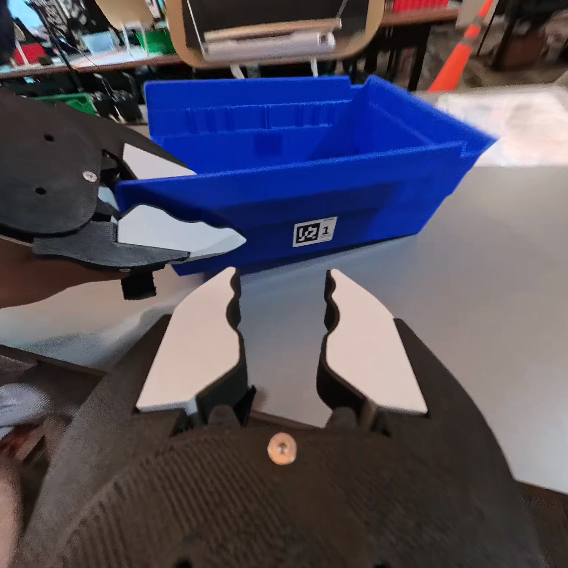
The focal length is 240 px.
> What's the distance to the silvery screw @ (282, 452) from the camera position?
around 2.1 in
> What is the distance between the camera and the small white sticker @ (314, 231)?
around 8.6 in
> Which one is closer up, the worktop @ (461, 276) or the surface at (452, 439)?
the surface at (452, 439)
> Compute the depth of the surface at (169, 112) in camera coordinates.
around 11.1 in
